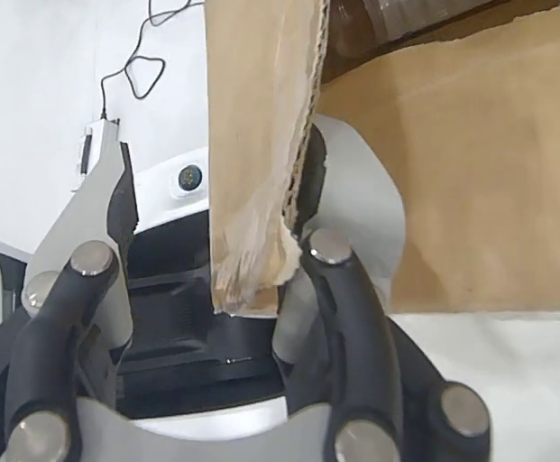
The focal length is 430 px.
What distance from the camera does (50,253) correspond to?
0.085m

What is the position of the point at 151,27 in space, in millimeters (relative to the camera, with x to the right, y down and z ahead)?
(-456, -696, 1380)

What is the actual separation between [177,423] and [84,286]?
27.83 inches

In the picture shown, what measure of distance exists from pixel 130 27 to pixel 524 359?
1.562 meters

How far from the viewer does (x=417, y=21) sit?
0.303 m

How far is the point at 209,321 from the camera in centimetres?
81.2

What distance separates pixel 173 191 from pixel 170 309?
220 mm

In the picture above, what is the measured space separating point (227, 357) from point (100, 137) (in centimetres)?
89.7

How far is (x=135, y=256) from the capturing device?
0.840 meters

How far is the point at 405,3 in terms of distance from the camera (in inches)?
11.68

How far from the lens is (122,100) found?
1388 millimetres

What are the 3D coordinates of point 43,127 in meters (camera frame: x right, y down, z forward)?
(-0.955, -0.393, 1.578)

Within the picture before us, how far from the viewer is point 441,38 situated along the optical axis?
0.311 m

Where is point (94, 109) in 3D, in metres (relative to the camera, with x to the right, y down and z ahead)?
(-0.685, -0.424, 1.455)

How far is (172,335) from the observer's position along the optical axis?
0.813 metres

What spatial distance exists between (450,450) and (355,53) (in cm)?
30.2

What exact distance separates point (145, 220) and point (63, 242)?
2.442 feet

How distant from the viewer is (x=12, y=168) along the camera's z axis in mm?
1633
